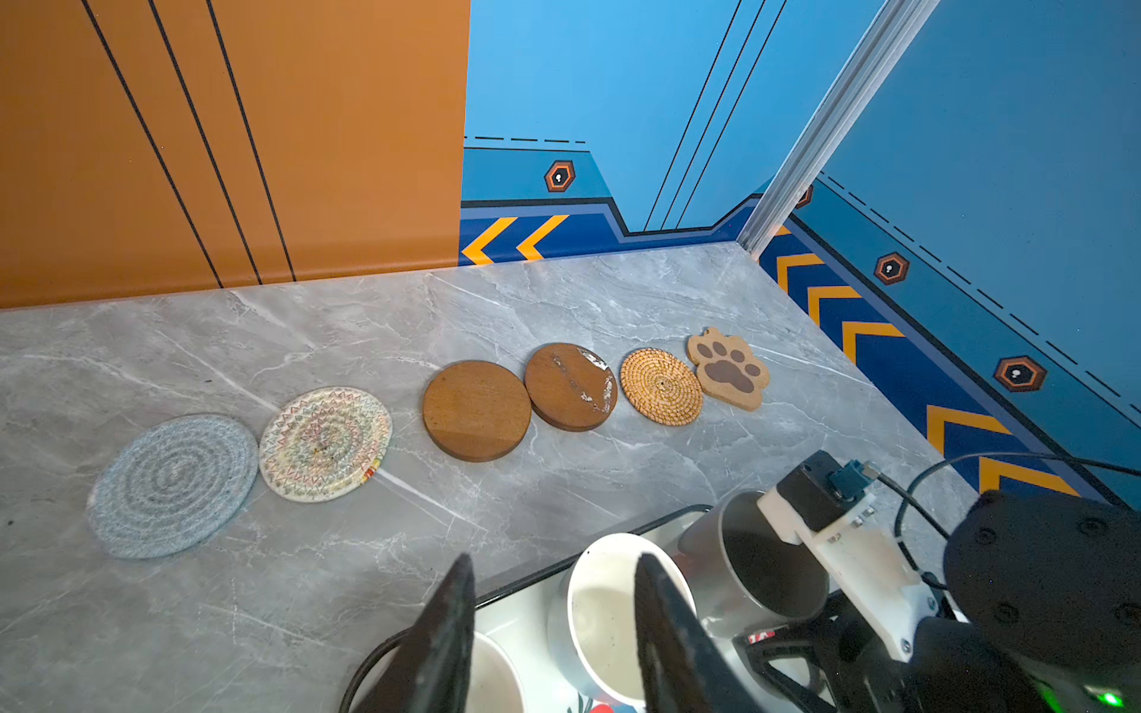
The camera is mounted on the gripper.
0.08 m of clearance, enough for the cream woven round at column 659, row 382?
No.
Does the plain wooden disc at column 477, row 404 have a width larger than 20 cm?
No.
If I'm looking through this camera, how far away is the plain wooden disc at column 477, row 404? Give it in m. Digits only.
0.409
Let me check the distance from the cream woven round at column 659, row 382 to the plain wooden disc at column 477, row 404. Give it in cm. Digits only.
22.8
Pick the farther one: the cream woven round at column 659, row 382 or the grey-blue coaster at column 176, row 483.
cream woven round
